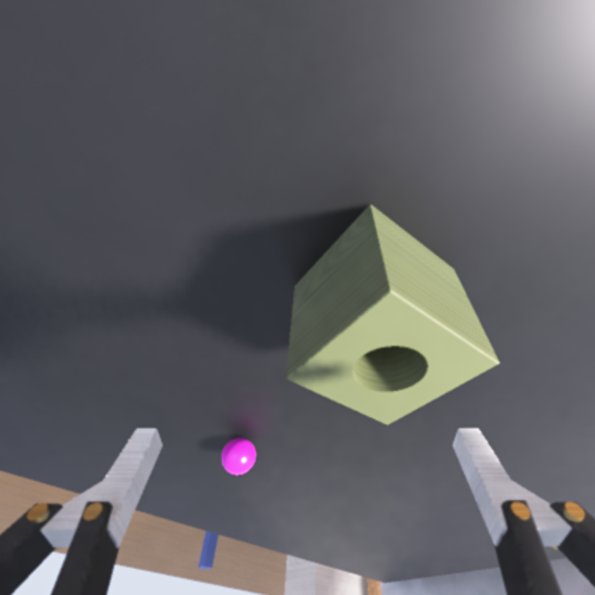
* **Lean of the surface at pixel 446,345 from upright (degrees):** 90
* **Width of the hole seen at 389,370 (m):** 0.034
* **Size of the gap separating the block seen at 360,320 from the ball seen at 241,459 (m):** 0.187
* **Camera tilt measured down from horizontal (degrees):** 49
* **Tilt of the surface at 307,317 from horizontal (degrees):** 90
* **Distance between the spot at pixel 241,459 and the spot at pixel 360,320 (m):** 0.256
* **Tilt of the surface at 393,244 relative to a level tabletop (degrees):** 90
